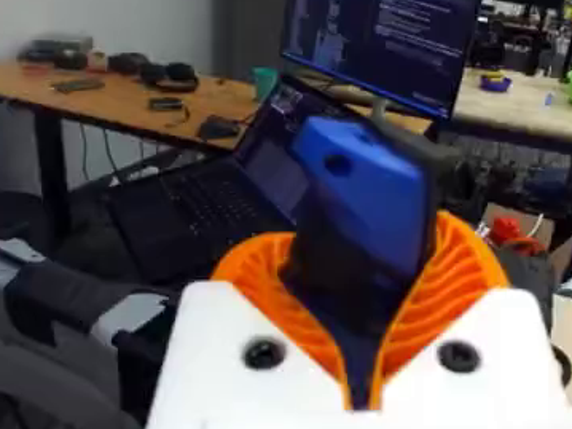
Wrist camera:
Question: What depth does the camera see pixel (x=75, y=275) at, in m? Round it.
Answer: 0.45 m

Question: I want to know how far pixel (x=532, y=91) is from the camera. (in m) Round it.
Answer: 2.39 m

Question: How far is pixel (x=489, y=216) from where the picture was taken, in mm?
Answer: 1144 mm

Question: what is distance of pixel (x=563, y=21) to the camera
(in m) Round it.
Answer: 4.30 m

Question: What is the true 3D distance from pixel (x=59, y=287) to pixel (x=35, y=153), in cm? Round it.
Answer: 248 cm

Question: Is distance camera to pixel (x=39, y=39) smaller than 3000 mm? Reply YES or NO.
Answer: YES

